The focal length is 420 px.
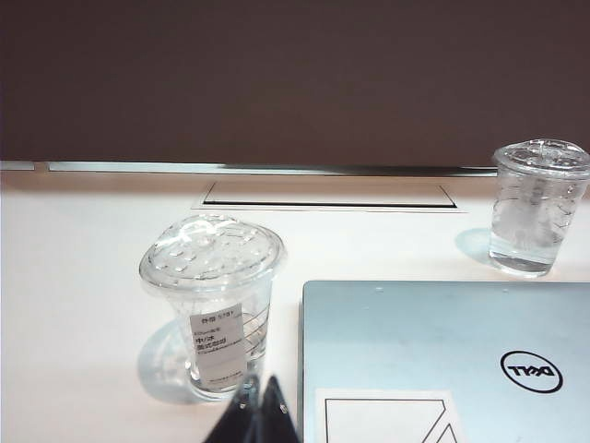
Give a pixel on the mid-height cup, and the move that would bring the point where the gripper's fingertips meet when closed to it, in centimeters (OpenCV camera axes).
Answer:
(538,208), offset (24.2, -5.2, 32.0)

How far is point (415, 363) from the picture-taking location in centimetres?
30.9

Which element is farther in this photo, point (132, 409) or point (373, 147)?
point (373, 147)

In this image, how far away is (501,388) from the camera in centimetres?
29.0

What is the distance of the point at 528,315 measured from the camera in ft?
1.188

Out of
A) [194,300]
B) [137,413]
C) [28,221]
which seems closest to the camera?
[194,300]

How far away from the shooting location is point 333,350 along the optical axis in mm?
321

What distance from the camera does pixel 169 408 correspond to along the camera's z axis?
11.64 inches

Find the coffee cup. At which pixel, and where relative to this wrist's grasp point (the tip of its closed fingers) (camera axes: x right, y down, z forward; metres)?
(215,299), offset (-0.043, 0.008, 0.156)

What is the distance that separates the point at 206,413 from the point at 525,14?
26.33 inches

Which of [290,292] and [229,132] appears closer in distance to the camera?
[290,292]

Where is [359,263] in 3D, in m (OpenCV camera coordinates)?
(0.064, 0.046, 0.475)

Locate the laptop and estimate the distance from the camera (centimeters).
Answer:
(442, 361), 31.2 centimeters

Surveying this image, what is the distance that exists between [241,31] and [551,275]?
0.528m

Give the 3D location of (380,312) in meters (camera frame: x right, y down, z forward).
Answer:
(0.067, 0.078, 0.362)

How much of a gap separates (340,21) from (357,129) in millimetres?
167

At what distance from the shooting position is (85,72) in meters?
0.664

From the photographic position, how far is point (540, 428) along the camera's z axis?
0.261 metres

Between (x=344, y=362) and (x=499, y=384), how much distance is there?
0.108m

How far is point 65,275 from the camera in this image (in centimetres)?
45.0
